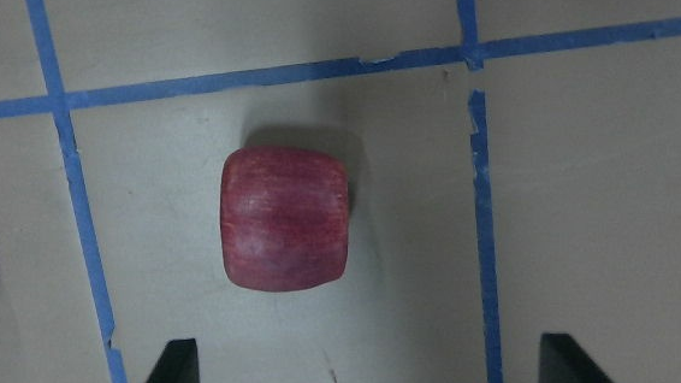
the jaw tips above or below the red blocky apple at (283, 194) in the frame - below
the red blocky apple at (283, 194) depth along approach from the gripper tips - 11.4 cm
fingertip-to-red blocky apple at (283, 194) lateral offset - 3.2 cm to the left
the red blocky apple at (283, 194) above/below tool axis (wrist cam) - 2.2 cm up
